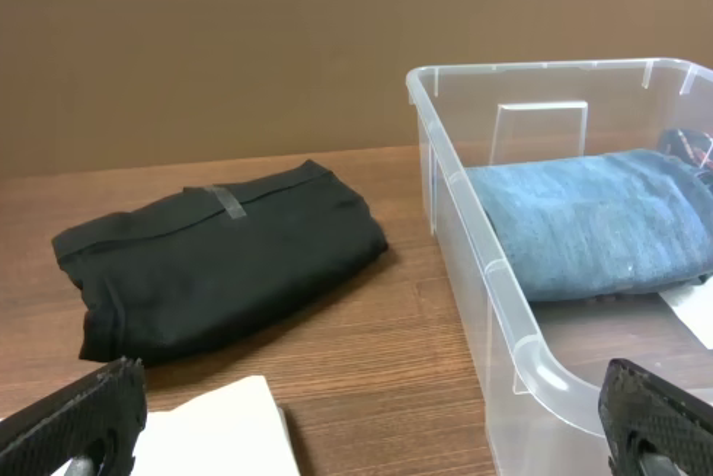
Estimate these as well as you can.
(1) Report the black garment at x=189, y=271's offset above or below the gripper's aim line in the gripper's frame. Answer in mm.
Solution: 117 mm down
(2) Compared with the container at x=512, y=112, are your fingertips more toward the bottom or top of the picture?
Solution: bottom
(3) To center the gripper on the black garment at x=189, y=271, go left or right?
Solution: left
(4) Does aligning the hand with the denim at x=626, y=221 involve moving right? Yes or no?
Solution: yes
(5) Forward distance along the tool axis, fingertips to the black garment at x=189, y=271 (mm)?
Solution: about 220 mm
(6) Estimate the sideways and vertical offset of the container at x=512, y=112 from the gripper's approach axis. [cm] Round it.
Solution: 13 cm right, 4 cm down
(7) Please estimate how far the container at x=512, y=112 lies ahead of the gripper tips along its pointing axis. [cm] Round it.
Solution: about 39 cm
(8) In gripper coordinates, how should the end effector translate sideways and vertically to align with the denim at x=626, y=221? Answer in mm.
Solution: 183 mm right, 84 mm down
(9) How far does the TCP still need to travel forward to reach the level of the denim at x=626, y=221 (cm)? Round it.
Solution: about 24 cm
